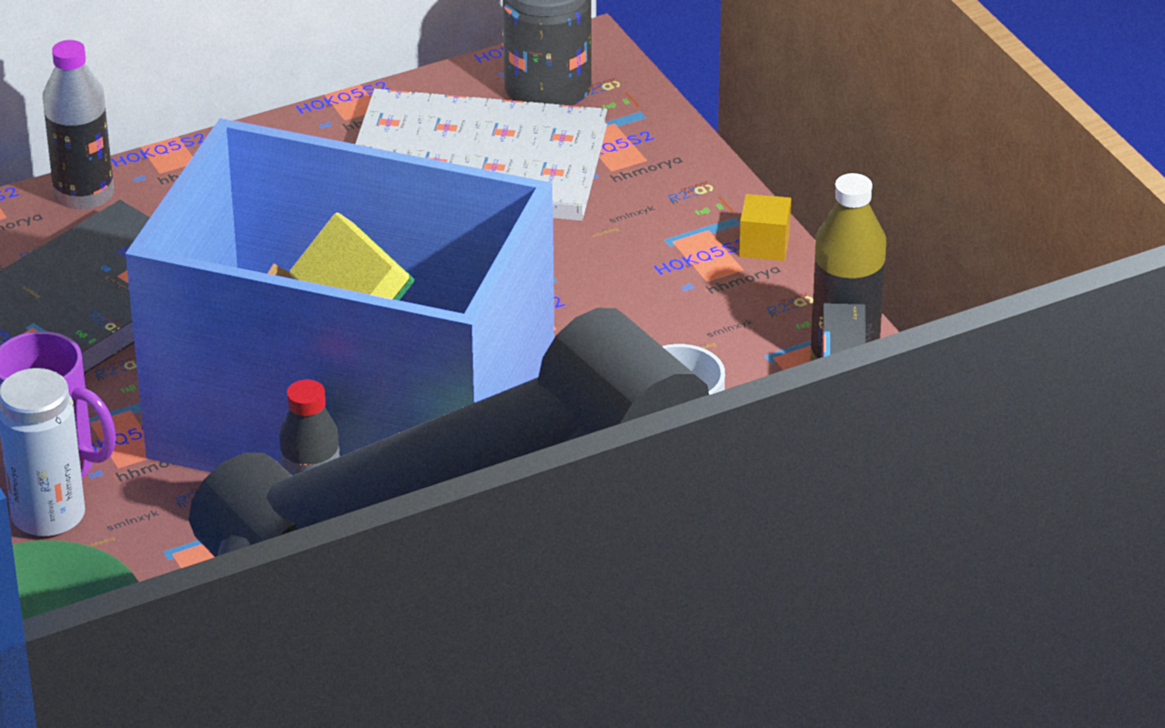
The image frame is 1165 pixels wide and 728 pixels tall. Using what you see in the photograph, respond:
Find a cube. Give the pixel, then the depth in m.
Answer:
[764, 227], 3.403 m

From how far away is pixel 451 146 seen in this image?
353.3 centimetres

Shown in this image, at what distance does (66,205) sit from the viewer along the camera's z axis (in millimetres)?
3489

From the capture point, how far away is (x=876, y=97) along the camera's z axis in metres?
3.557

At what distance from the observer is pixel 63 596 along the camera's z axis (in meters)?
3.073

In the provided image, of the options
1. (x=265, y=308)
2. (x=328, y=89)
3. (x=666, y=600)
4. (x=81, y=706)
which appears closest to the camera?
(x=81, y=706)

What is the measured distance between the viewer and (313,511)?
112.58 inches

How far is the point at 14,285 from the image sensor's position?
3359 mm

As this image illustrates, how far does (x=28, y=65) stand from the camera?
351.3 centimetres

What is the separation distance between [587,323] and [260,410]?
19.39 inches

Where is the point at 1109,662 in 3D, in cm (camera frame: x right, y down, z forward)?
(40.3, 22.9, 288.6)

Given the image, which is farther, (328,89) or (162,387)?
(328,89)

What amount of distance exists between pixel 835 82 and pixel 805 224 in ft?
0.676

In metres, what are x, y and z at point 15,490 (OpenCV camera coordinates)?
(-0.468, 0.104, 3.107)

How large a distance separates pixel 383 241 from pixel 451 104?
383 mm

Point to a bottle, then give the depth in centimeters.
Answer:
(76,130), 343.2 centimeters

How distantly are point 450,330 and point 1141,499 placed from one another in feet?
1.899

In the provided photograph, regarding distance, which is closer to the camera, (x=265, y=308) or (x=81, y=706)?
(x=81, y=706)

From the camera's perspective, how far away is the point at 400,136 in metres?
3.546
